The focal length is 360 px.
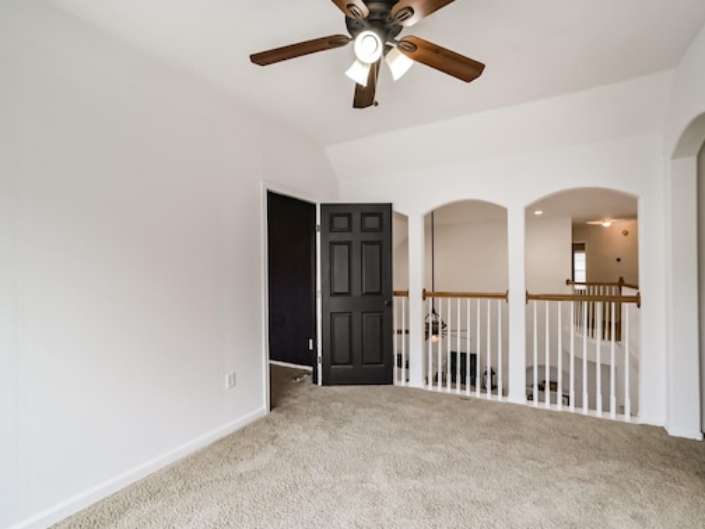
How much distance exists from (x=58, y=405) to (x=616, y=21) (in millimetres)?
3686

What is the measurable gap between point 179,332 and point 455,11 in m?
2.62

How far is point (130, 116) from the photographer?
89.0 inches

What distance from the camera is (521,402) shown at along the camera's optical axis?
11.0 feet

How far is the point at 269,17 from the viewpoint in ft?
6.45

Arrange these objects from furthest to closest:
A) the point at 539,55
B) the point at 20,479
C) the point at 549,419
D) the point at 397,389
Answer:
the point at 397,389 → the point at 549,419 → the point at 539,55 → the point at 20,479

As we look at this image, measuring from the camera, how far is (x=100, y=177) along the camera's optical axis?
2110mm

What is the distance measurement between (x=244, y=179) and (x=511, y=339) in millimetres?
2896

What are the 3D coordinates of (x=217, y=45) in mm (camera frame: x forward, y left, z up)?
(2239, 831, 1358)

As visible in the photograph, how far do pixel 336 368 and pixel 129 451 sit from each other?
6.93 ft

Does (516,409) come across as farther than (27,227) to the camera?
Yes

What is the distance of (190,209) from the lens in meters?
2.62

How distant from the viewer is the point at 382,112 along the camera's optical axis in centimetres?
320

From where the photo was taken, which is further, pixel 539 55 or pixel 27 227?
pixel 539 55

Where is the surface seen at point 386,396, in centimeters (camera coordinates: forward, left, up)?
(360, -36, -134)

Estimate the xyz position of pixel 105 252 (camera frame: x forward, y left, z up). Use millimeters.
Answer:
(2132, 1433, 69)

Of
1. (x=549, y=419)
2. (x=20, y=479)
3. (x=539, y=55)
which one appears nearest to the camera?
(x=20, y=479)

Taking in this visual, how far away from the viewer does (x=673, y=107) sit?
2531 mm

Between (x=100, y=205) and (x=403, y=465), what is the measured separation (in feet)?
8.05

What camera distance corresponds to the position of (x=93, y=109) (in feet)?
6.83

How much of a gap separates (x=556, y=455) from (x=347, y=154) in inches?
133

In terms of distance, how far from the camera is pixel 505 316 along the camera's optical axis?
6.57 metres
